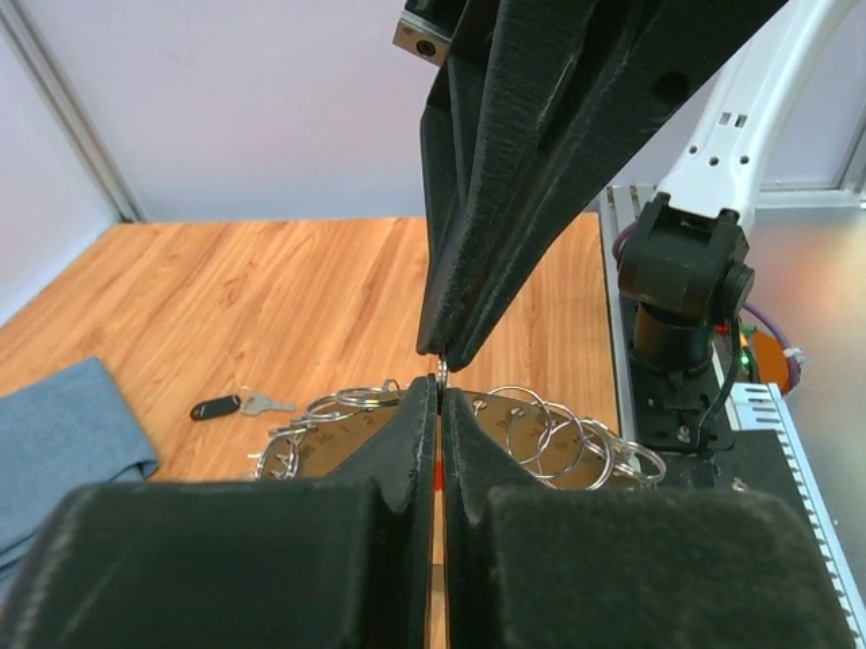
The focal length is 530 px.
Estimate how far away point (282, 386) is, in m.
0.505
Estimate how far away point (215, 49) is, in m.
0.651
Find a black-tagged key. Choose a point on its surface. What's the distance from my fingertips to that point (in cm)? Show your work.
Where the fingertips would meet: pixel (438, 395), depth ~ 14.9 cm
Black-tagged key: pixel (218, 406), depth ~ 48.9 cm
Ahead = object depth - fingertip depth = 48.9 - 14.9 = 34.0 cm
Right of the fingertips ~ -20.7 cm
Down from the fingertips ~ 5.3 cm
Distance = sqrt(ahead**2 + right**2 + down**2) = sqrt(34.0**2 + (-20.7)**2 + 5.3**2) = 40.2 cm
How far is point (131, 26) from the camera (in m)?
0.647
